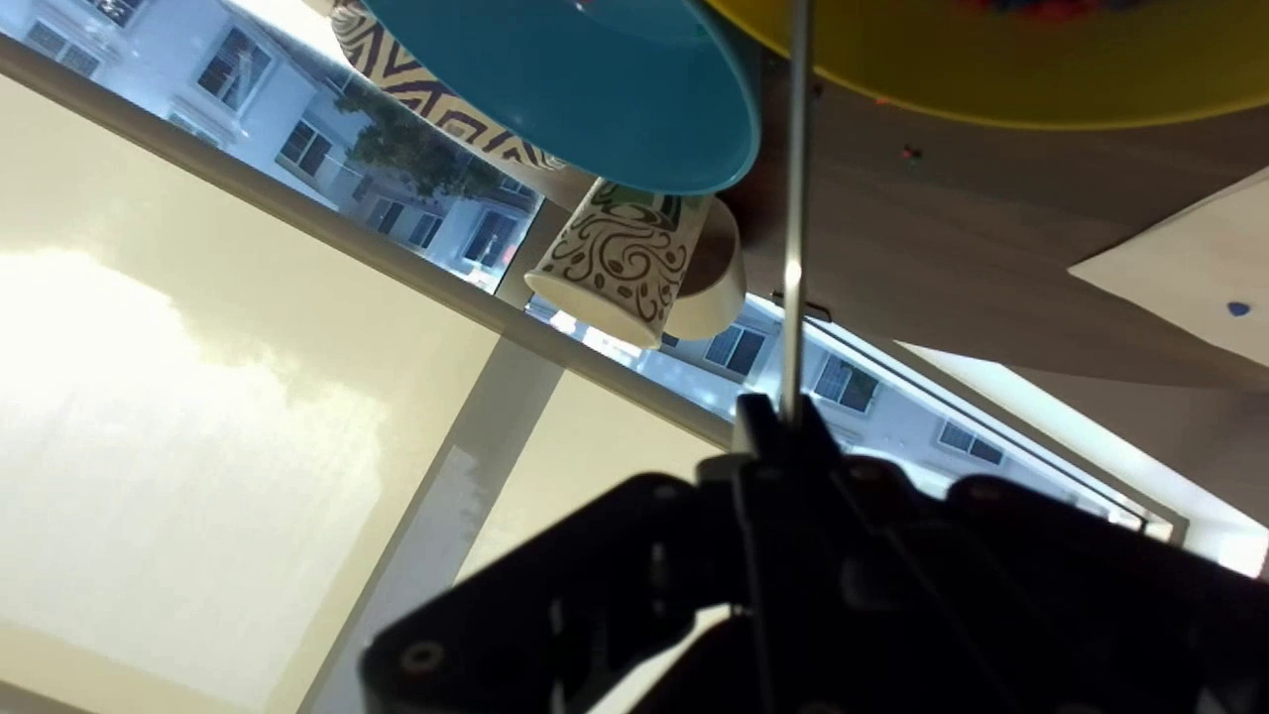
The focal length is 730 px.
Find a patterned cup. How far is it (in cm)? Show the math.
Location: (610, 271)
Edges: (562, 230), (683, 275)
Size in the image = √((683 − 562)² + (275 − 230)²) = 129 px
Actual size ≈ 7.0 cm
Distance from the camera = focal length × actual size ÷ size in the image = 730 × 7.0 ÷ 129 = 39.6 cm
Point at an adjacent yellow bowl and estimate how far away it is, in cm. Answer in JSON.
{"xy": [1161, 62], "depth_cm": 17.2}
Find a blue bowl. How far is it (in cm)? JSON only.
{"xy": [615, 77], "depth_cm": 32.9}
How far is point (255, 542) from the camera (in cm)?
83.1
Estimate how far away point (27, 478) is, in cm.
77.8
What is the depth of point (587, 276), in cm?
37.8
